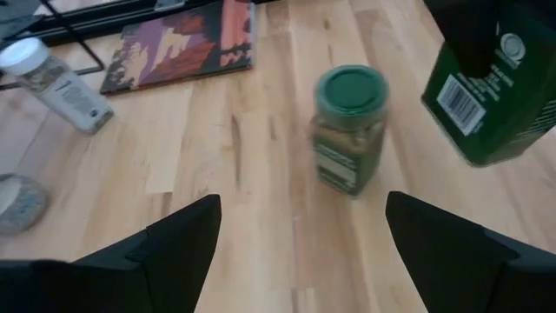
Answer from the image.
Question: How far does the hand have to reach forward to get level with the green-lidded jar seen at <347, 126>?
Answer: about 3.1 inches

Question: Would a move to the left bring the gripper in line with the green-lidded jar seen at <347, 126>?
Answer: no

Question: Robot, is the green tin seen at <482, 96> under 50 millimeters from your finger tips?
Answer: no

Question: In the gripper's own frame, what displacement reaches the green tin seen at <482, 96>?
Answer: right by 3.2 inches, up by 1.5 inches, forward by 1.3 inches

